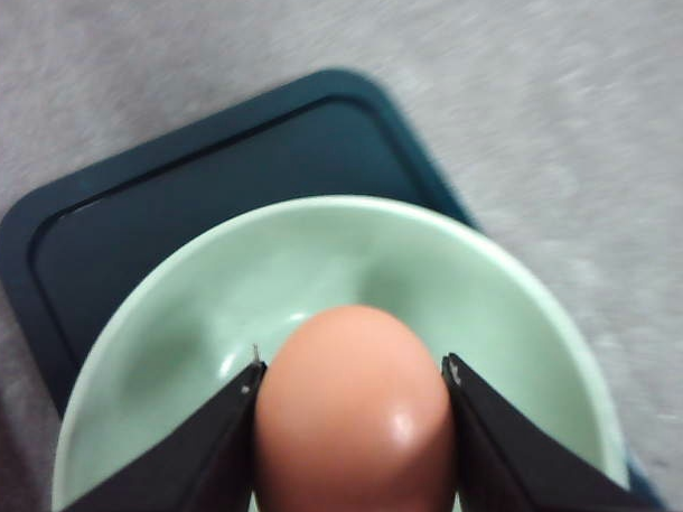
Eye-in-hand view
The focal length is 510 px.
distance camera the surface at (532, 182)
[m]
0.219 m
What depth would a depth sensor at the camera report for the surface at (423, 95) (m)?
0.226 m
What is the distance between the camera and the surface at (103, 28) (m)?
0.223 m
